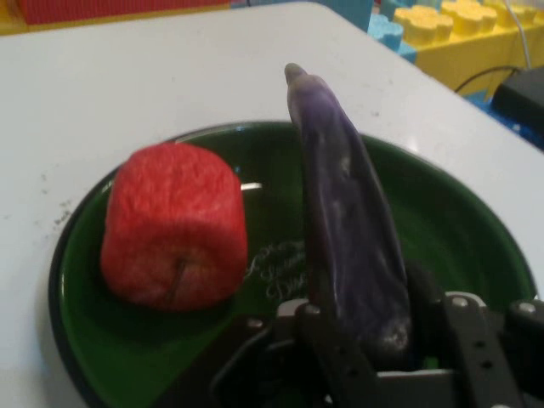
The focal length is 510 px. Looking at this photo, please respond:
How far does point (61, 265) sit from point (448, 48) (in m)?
1.115

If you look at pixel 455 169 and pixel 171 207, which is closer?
pixel 171 207

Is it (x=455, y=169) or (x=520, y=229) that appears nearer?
(x=520, y=229)

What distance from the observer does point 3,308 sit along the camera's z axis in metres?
0.245

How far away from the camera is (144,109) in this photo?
1.273 ft

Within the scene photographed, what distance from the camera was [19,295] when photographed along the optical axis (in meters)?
0.252

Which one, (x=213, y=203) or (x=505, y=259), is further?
(x=505, y=259)

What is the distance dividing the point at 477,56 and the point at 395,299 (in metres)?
1.222

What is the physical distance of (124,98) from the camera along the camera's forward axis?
0.398 metres

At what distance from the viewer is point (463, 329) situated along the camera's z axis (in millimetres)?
119

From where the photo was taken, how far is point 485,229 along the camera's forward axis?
271mm

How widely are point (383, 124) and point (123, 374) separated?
27.0 centimetres

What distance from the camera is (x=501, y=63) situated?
129.8 cm

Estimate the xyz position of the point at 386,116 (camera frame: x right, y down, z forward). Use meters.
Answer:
(0.090, -0.069, 0.409)

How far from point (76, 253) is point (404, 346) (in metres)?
0.155

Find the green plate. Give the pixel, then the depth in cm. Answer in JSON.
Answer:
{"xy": [458, 229], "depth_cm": 28.2}

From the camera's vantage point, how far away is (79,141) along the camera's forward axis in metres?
0.351

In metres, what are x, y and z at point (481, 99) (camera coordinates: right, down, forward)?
(0.509, -0.256, 1.266)
